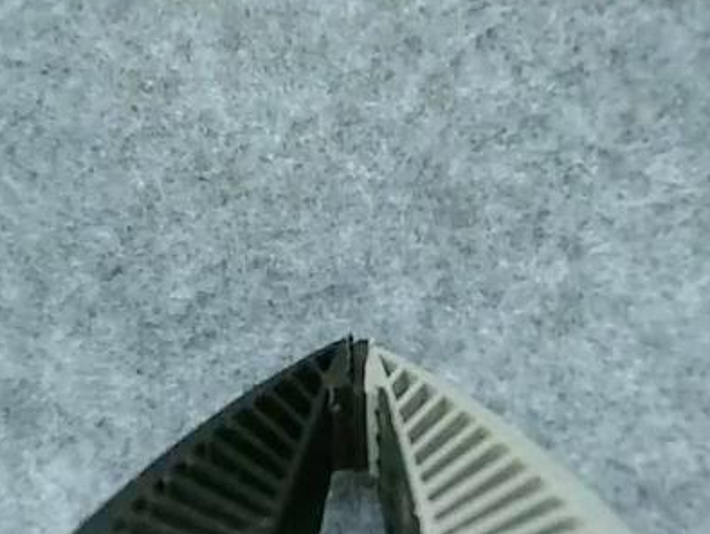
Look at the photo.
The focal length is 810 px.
From where this photo was taken, how far away is the surface at (x=473, y=231)?
[A] 229mm [B] 59mm [C] 449mm [D] 116mm
Answer: D
Need depth of the surface at (x=586, y=450) from the camera.
[A] 117mm [B] 349mm [C] 68mm [D] 202mm
Answer: A
Tell me how far into the scene the surface at (x=375, y=125) sits, measured from the camera.
[A] 65mm [B] 117mm
Answer: B
What's the length of the vector from the surface at (x=586, y=450) to the surface at (x=375, y=125)?
[A] 33mm [B] 20mm [C] 12mm [D] 56mm
Answer: D
